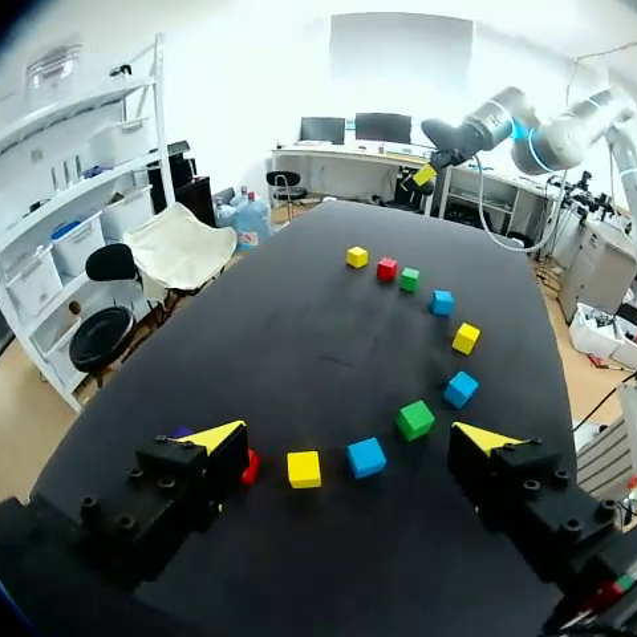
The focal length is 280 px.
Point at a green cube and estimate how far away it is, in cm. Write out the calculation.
Position in the image: (416, 418)
Edges: (400, 428), (431, 412)
Size in the image = sqrt((431 - 400)^2 + (428 - 412)^2) = 35 px
Physical size ≈ 3.8 cm
Distance from the camera = focal length * physical size / size in the image = 280 * 3.8 / 35 = 30.4 cm
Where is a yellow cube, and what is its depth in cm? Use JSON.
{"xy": [303, 465], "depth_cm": 24.3}
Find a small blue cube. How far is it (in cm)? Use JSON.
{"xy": [365, 454], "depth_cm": 25.5}
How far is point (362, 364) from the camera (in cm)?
38.2
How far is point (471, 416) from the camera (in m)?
0.320
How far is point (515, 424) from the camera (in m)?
0.307
